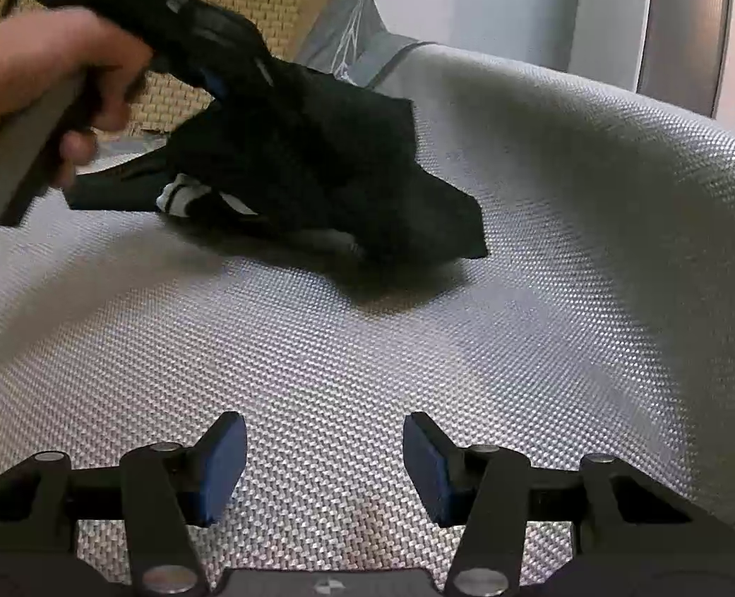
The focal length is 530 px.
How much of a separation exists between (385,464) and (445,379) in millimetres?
67

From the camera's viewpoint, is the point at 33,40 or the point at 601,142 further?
the point at 601,142

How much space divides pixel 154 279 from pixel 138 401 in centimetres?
12.0

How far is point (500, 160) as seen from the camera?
42.1cm

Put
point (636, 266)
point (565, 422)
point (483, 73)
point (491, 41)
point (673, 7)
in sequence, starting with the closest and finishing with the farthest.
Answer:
point (565, 422)
point (636, 266)
point (483, 73)
point (673, 7)
point (491, 41)

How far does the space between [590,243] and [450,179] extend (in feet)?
0.559

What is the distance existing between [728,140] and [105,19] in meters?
0.323

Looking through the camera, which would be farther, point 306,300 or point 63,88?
point 306,300

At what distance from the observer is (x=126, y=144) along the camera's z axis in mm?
558

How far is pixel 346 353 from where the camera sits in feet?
0.920

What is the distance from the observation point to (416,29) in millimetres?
832

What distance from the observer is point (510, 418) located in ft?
0.807

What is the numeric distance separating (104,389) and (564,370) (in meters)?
0.245

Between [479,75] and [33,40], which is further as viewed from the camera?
[479,75]

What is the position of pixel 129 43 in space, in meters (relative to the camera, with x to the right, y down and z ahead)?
(-0.106, -0.116, 0.200)

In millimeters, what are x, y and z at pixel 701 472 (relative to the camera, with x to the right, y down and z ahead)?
(174, 89, 221)

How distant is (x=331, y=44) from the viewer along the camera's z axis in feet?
2.119

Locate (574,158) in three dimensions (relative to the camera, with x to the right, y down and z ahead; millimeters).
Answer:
(148, -99, 344)

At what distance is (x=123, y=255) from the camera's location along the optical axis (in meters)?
0.356

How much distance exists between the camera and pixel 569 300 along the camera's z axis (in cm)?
32.3

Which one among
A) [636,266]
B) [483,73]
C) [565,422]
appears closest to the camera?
[565,422]

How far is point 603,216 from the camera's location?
1.050 ft

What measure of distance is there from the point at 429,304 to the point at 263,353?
4.33 inches
